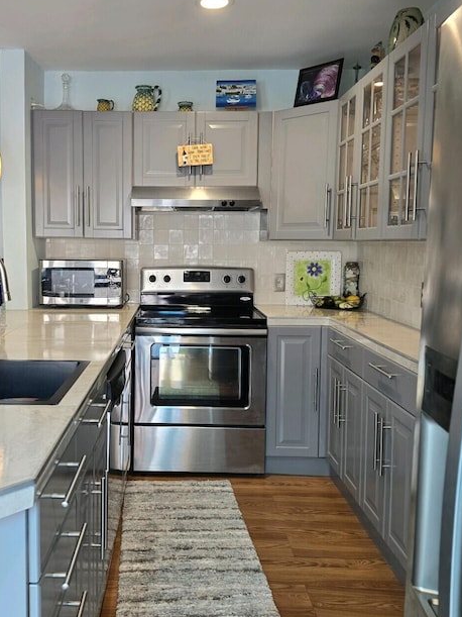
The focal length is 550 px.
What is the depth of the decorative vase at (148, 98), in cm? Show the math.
Endpoints: (133, 98), (161, 98)
Real span ≈ 18.0 cm
Apparent span = 161 − 133 = 28 px
Distance = focal length × real span ÷ apparent span = 550 × 18.0 ÷ 28 = 353.6 cm
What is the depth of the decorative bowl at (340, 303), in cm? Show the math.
Endpoints: (310, 302), (364, 302)
Real span ≈ 33.8 cm
Apparent span = 364 − 310 = 54 px
Distance = focal length × real span ÷ apparent span = 550 × 33.8 ÷ 54 = 344.3 cm
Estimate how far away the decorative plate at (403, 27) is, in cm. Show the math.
Endpoints: (388, 45), (423, 15)
Real span ≈ 20.1 cm
Apparent span = √((423 − 388)² + (45 − 15)²) = 46 px
Distance = focal length × real span ÷ apparent span = 550 × 20.1 ÷ 46 = 240.3 cm
